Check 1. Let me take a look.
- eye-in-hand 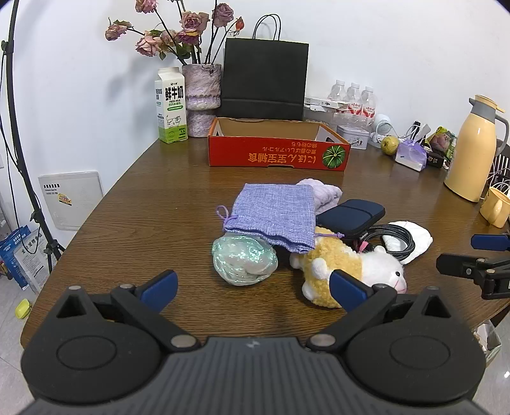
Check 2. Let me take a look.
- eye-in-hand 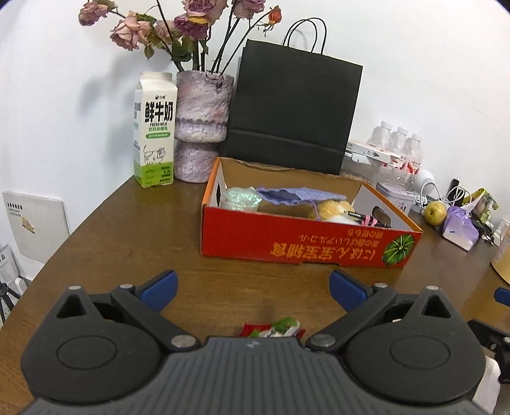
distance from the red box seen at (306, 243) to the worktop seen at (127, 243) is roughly 9 inches
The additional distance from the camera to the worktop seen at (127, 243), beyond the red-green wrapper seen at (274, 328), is 5 inches.
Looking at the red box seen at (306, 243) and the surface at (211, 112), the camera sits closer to the red box seen at (306, 243).
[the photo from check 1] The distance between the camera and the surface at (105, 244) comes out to 11 inches.
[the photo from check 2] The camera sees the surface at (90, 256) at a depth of 10 inches.
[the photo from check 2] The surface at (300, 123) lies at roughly 18 inches from the camera.
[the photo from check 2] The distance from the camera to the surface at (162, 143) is 17 inches.
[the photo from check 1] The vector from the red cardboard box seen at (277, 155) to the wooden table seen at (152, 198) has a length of 11 inches.
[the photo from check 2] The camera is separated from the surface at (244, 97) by 17 inches.
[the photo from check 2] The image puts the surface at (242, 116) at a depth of 18 inches.
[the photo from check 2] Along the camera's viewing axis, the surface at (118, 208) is 14 inches out.
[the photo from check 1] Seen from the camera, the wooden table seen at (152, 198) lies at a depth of 16 inches.
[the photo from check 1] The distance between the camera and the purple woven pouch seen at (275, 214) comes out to 10 inches.
